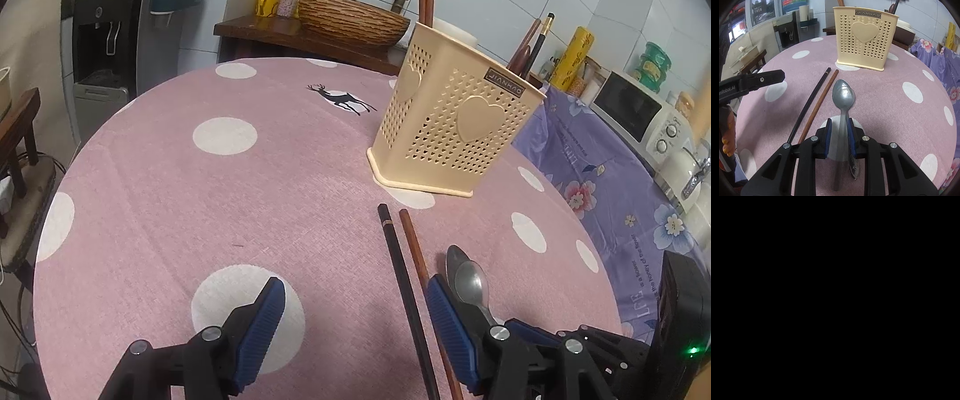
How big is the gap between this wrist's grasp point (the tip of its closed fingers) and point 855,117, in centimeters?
2.8

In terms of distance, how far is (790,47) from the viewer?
0.38 metres

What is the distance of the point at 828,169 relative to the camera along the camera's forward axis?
9.4cm

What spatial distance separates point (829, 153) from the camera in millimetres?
108

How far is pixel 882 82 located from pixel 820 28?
3.181ft

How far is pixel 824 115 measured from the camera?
14.6 centimetres

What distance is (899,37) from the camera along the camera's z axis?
46.8cm

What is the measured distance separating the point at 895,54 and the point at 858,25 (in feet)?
0.87

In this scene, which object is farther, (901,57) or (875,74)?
(901,57)

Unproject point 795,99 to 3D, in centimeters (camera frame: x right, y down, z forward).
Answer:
(-8.6, 0.4, 16.7)

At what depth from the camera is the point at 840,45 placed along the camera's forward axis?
0.20 metres

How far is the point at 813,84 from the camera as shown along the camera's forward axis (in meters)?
0.19

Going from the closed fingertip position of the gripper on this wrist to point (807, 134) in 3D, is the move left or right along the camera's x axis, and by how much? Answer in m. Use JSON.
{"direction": "left", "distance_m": 0.049}

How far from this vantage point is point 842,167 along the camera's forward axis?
3.75 inches

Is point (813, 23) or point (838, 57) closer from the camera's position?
point (838, 57)

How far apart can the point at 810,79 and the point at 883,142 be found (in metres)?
0.19

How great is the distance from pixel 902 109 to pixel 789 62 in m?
0.35

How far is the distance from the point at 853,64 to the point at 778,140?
24.0cm

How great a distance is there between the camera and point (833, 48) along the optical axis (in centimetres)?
32.3

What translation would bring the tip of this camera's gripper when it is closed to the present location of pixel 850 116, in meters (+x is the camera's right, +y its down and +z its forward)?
(0.016, -0.006, 0.015)

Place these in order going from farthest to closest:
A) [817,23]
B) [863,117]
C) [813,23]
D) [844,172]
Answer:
[817,23] → [813,23] → [863,117] → [844,172]

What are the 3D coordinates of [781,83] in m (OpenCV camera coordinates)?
(-0.145, -0.035, 0.199)

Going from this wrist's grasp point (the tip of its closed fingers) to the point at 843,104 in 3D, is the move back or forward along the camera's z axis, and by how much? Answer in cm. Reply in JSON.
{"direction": "forward", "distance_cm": 2.0}

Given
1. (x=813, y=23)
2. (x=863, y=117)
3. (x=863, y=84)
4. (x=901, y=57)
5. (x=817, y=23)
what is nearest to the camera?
(x=863, y=117)

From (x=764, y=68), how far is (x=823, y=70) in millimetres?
264

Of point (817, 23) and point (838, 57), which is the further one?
point (817, 23)

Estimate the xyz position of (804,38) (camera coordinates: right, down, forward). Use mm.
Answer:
(-366, -613, 768)
